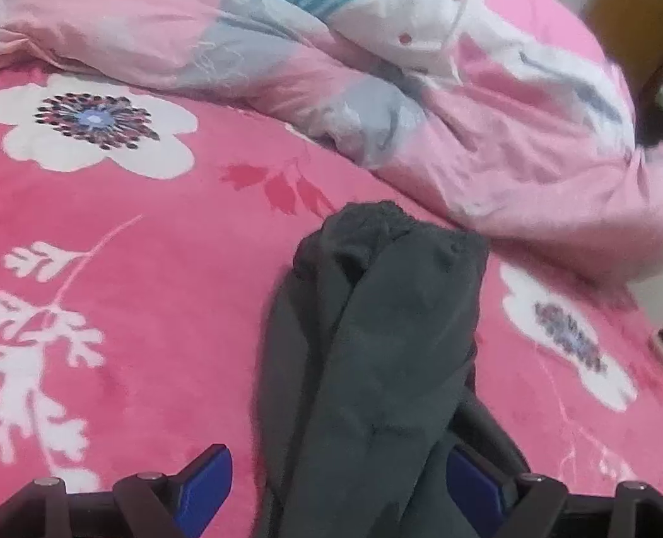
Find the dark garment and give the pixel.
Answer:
(386,353)

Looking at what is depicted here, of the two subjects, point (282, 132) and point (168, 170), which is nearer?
point (168, 170)

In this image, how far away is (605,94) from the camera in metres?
0.757

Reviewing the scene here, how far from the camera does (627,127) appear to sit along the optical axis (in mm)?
780

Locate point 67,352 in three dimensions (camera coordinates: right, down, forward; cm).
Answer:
(-12.3, 3.5, 19.2)

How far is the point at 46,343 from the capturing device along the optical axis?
18.9cm

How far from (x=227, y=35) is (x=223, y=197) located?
1.005ft

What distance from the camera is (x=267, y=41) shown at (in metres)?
0.618

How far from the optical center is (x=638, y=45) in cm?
215.7

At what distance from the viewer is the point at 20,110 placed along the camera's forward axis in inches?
14.17

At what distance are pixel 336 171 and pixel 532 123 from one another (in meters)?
0.370

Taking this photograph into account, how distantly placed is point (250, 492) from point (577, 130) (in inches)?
30.90

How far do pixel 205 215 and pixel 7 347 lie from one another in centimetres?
20.6

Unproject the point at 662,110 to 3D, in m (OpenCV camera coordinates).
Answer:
(2.025, -1.084, 2.290)

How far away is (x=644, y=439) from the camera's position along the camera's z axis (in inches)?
17.12

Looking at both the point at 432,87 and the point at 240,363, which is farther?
the point at 432,87

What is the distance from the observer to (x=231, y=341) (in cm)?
25.7

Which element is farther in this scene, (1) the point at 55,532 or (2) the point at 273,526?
(2) the point at 273,526
